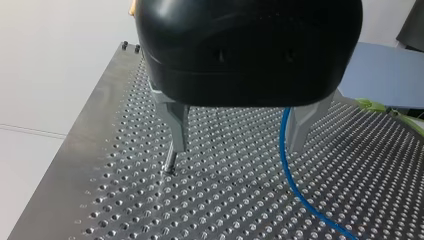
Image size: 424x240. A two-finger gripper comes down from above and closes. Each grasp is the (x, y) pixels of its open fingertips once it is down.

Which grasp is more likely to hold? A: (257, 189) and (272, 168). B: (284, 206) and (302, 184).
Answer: B

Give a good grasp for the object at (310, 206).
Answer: [[282, 188], [299, 185]]

